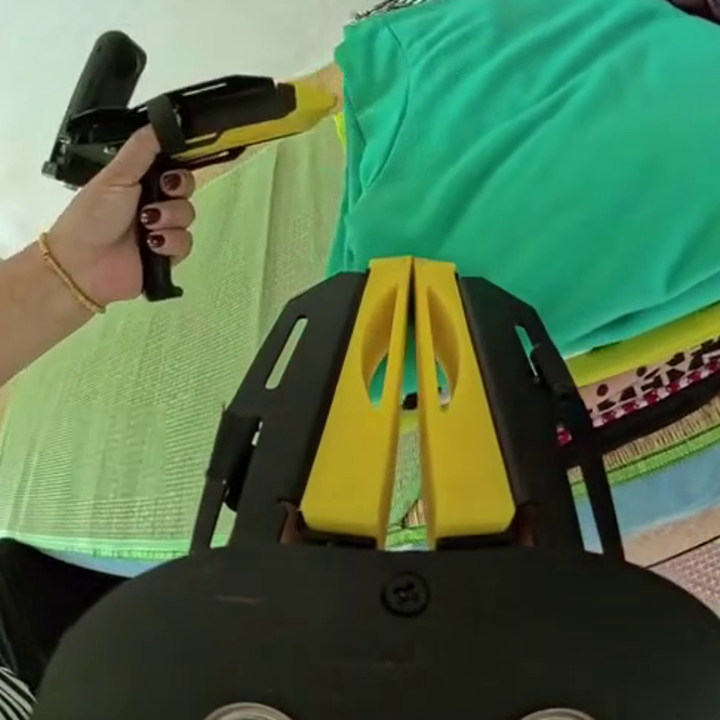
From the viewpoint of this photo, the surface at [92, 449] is 60.0 cm away.
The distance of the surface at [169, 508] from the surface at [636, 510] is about 48.7 cm.
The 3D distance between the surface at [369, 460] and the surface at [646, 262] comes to 13.2 cm.
